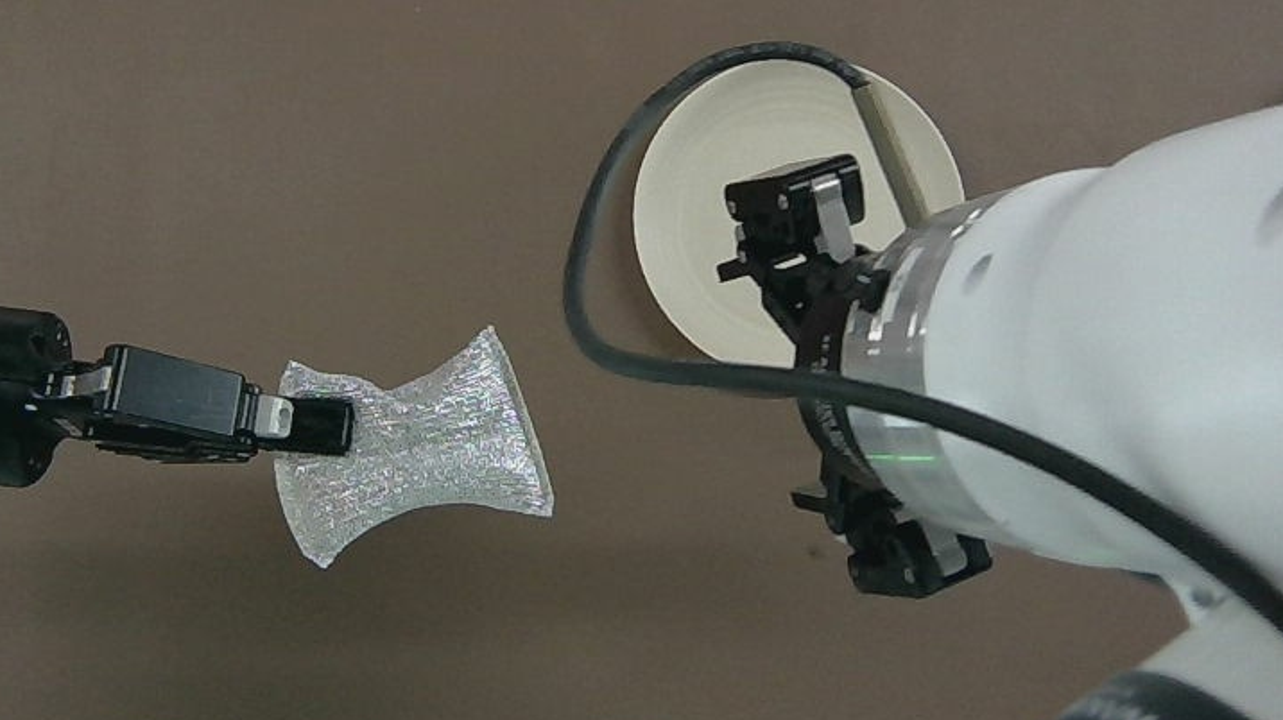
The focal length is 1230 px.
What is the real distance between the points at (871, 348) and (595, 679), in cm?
59.2
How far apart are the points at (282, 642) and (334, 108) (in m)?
0.37
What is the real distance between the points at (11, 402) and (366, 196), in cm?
39.4
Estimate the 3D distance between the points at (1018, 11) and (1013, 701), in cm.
47.6
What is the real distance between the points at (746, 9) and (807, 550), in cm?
38.1
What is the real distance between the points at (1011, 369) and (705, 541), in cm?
62.7
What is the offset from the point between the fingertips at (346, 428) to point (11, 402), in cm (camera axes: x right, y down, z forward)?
-12.2, -1.9, -5.3
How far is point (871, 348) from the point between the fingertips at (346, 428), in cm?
30.5
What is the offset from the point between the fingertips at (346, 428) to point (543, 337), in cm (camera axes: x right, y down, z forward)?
7.6, -1.6, 31.1
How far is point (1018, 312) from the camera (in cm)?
23.6
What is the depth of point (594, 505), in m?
0.84
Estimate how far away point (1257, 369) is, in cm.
17.5
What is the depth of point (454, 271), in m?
0.85
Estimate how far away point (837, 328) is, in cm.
33.8
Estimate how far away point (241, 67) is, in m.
0.88
